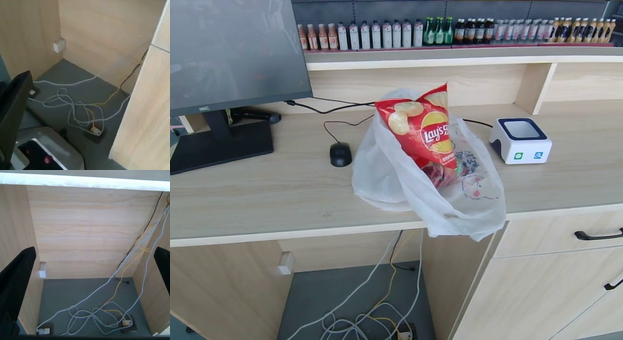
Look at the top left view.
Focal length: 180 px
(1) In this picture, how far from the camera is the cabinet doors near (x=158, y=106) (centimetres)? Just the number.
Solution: 53.4
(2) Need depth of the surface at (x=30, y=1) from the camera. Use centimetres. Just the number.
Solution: 103.2
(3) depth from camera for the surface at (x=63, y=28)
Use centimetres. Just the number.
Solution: 133.2
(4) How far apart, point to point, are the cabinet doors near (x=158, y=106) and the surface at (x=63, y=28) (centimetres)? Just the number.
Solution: 99.5
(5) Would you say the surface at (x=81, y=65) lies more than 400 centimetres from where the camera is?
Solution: no
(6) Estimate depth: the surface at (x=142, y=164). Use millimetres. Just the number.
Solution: 844
